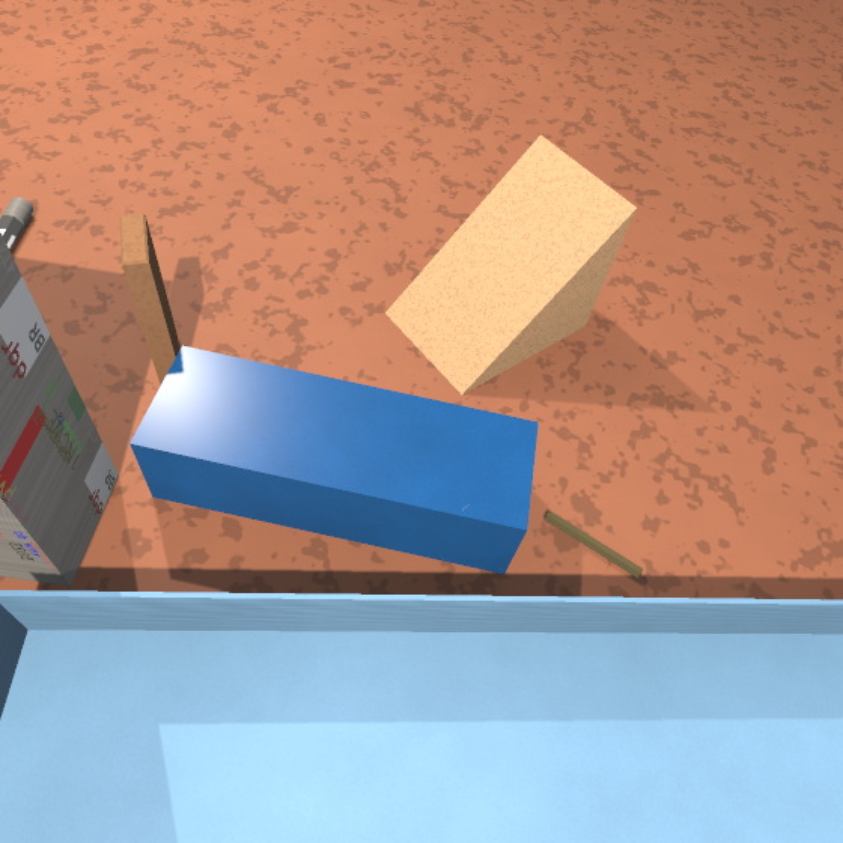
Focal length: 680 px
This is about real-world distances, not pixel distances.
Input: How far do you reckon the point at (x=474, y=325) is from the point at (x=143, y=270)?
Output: 5.3 inches
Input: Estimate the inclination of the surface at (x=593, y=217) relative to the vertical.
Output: 49°
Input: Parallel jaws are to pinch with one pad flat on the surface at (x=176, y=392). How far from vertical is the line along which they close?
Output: 0°
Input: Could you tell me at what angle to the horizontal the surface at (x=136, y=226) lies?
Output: 2°
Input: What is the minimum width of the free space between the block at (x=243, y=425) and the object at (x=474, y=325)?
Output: 1.3 inches
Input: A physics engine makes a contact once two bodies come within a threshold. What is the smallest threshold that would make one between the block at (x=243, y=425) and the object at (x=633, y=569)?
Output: 0.5 inches
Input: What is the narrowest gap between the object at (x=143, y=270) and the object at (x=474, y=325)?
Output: 3.6 inches
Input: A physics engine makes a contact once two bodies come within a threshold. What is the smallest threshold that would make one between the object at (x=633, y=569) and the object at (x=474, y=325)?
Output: 2.5 inches
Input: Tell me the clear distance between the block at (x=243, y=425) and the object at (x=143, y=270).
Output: 0.5 inches
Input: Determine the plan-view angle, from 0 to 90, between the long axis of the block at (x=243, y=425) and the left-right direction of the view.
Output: 11°
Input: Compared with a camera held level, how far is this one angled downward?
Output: 54°
